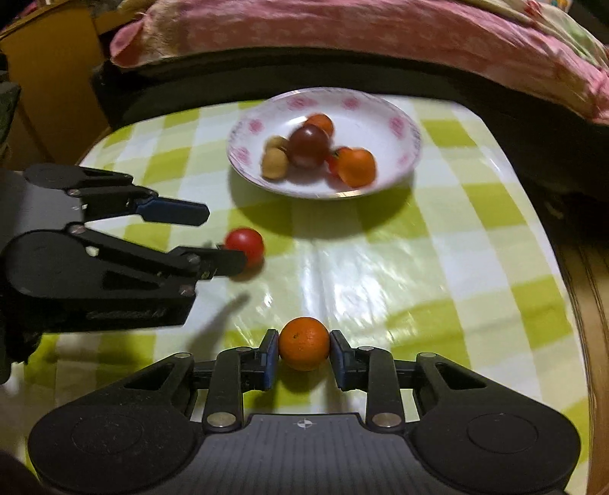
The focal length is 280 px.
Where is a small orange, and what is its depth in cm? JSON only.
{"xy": [303, 339], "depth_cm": 12.9}
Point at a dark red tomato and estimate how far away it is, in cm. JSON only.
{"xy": [244, 239], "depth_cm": 19.0}
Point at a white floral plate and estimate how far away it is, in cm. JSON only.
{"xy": [366, 121], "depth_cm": 26.9}
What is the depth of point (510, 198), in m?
0.218
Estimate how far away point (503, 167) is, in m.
0.239
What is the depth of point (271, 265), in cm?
20.5
